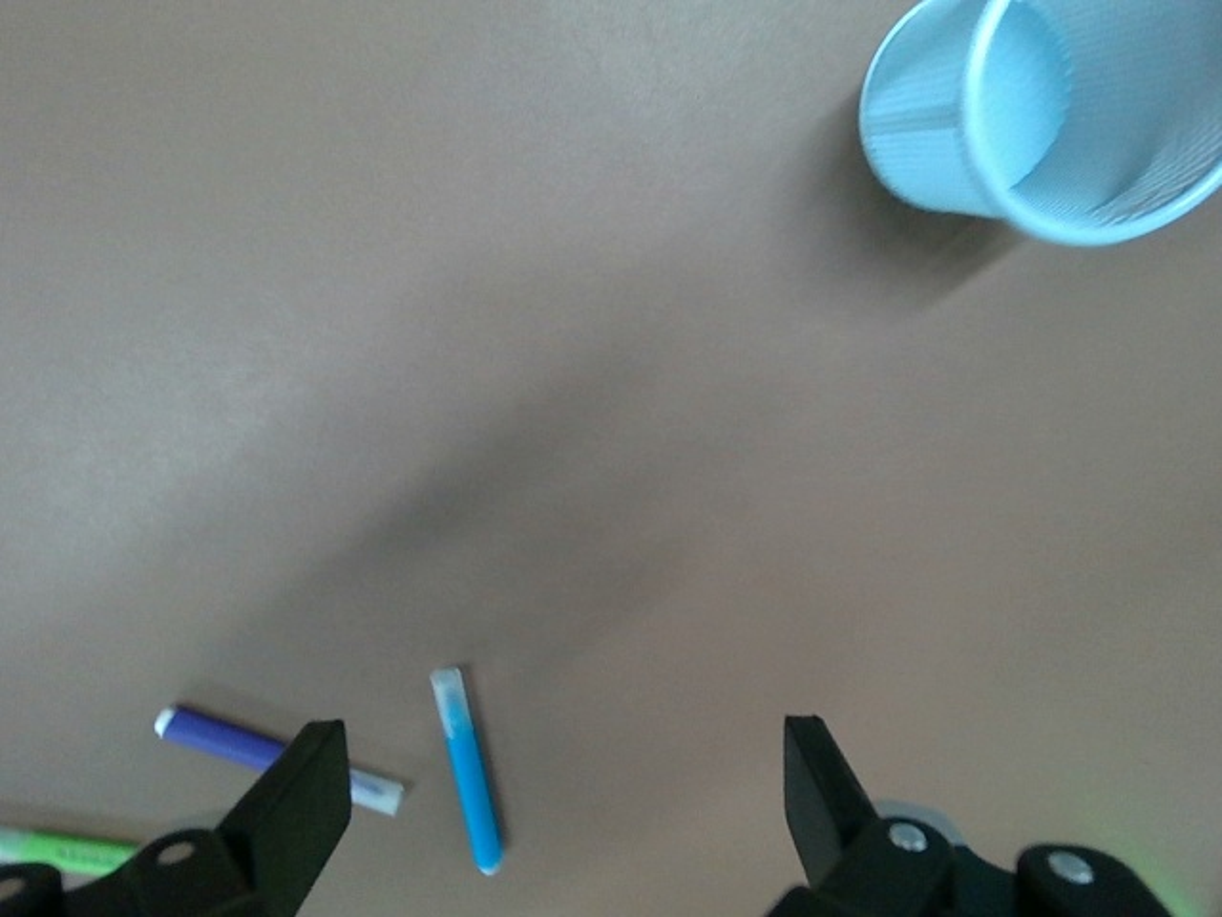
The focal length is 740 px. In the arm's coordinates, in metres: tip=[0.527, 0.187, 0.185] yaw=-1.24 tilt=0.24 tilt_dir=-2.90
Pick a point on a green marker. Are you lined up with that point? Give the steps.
Green marker: at (58, 847)
Spot straight below the gripper: (595, 448)
Offset right in the picture: about -0.310 m
Offset up in the picture: about -0.235 m
Picture right, in the arm's axes = (cos(yaw), sin(yaw)) = (cos(-1.24), sin(-1.24)) = (0.325, -0.946)
Picture up, in the arm's axes = (-sin(yaw), cos(yaw)) = (0.946, 0.325)
Move = offset right * picture right + offset up * picture up = -0.310 * (0.325, -0.946) + (-0.235) * (0.946, 0.325) = (-0.323, 0.217) m
Goal = tip + move = (0.527, 0.187) + (-0.323, 0.217) = (0.204, 0.404) m
Length of the move = sqrt((-0.323)^2 + 0.217^2) = 0.389 m
Lined up (within 0.02 m)? 0.389 >= 0.02, so no
